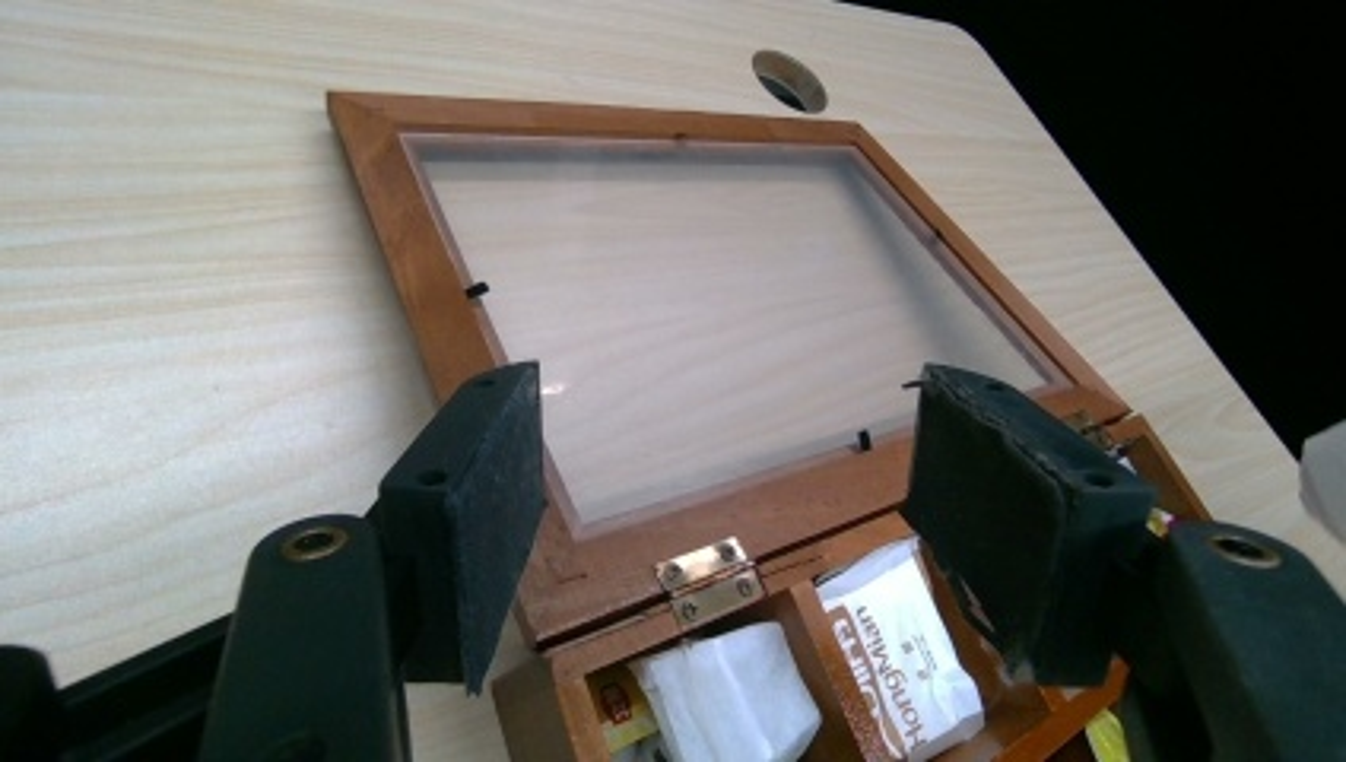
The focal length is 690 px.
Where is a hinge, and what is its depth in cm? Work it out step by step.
Location: (709, 579)
Opposite edges: (698, 551), (722, 614)
Size in pixels = sqrt((722 - 698)**2 + (614 - 551)**2) = 67 px
Actual size ~ 1.5 cm
Depth = focal length * actual size / size in pixels = 690 * 1.5 / 67 = 15.4 cm
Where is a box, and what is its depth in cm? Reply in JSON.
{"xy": [715, 261], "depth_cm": 28.7}
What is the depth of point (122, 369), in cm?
17.3
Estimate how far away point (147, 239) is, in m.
0.19
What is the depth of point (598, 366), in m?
0.23
